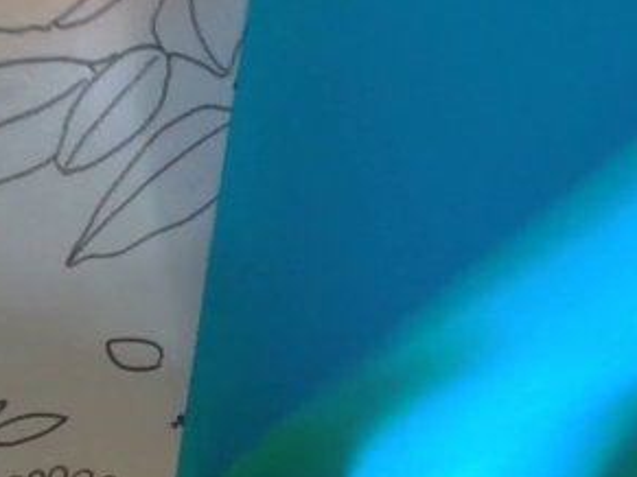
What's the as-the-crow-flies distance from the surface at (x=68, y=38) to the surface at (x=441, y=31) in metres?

0.033 meters

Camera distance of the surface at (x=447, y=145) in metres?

0.080 meters

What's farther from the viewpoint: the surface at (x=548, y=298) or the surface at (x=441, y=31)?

The surface at (x=548, y=298)

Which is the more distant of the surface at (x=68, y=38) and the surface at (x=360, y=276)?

The surface at (x=360, y=276)

